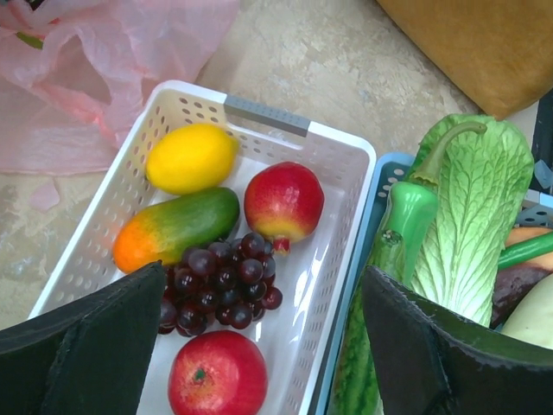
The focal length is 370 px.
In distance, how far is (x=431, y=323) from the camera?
0.086m

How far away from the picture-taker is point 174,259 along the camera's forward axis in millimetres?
320

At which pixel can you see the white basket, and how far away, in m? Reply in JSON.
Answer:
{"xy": [265, 115], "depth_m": 0.331}

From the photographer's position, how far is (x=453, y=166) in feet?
0.831

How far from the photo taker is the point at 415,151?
1.374 ft

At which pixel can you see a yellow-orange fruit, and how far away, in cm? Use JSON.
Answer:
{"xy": [188, 158], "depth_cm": 33.7}

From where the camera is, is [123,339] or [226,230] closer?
[123,339]

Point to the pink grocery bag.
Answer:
(40, 105)

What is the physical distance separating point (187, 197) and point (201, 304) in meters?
0.104

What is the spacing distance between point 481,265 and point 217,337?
198 millimetres

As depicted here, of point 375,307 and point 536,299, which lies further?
point 536,299

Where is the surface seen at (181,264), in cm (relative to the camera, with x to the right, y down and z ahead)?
(-7.8, 4.6, 30.6)

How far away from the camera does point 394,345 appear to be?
0.103 meters

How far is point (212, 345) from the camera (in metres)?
0.280

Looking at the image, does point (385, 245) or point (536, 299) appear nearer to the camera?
point (385, 245)

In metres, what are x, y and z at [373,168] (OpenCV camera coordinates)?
(0.083, -0.034, 0.316)

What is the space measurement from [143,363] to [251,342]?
186mm

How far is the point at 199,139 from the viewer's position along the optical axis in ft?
1.128

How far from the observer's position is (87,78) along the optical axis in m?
0.318

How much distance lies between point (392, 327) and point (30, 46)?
332mm
